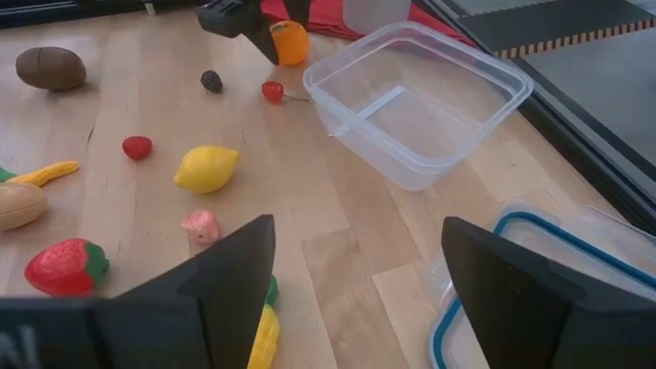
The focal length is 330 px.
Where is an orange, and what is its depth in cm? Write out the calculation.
Location: (290, 41)
Edge pixels: (276, 46), (309, 37)
Size in the image = √((309 - 276)² + (46 - 37)²) = 34 px
True size ≈ 4.4 cm
Depth = focal length · true size / size in the image = 330 · 4.4 / 34 = 42.7 cm
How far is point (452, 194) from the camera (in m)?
0.320
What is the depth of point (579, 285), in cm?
6.3
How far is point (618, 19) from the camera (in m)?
2.085
